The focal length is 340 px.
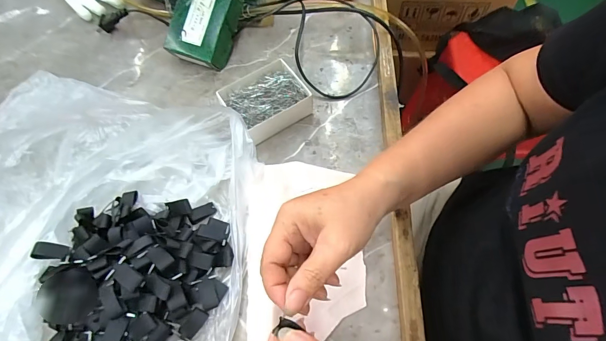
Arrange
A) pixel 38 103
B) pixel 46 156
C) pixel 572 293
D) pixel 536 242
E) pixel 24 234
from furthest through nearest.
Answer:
pixel 38 103
pixel 46 156
pixel 24 234
pixel 536 242
pixel 572 293

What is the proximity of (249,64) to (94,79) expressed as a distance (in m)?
0.229

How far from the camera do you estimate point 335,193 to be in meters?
0.264

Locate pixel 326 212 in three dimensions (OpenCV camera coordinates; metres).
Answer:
(0.017, 0.031, 0.252)

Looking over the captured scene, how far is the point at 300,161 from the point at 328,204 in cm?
17.6

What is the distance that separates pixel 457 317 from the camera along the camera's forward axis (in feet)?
1.053

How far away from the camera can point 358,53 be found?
1.689 ft

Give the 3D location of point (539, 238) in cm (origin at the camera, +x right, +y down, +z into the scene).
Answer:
(16.2, 4.7, 23.4)

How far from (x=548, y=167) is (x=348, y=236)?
0.151 meters

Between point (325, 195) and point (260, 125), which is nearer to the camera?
point (325, 195)

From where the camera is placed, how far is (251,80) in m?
0.449

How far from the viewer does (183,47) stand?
0.473m

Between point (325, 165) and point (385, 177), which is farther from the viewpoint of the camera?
point (325, 165)

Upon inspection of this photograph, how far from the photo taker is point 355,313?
35.0 centimetres

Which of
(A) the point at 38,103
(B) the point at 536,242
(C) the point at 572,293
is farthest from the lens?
(A) the point at 38,103

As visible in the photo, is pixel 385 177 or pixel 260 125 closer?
pixel 385 177

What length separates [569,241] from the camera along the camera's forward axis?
0.702 ft

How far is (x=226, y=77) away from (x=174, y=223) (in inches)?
8.94

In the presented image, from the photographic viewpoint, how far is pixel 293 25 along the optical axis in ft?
1.752

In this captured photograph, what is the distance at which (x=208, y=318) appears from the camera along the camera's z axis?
348 mm

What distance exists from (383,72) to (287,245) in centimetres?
30.4

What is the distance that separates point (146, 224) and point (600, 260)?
1.256ft

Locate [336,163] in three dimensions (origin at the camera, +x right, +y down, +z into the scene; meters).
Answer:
(0.042, -0.008, 0.430)
